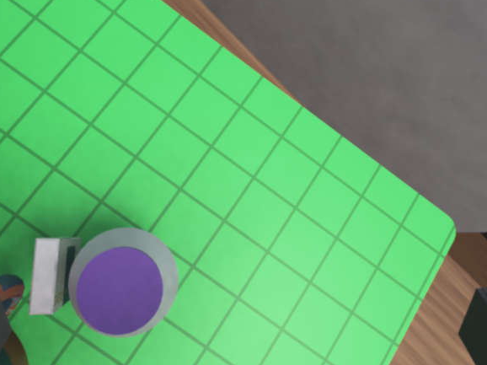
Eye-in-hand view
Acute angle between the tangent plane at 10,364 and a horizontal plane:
85 deg
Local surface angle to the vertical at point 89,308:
90 deg
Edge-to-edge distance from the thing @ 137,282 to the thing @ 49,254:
6 millimetres
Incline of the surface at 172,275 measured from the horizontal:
63 deg
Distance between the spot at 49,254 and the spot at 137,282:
50 millimetres
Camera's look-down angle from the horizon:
75 deg
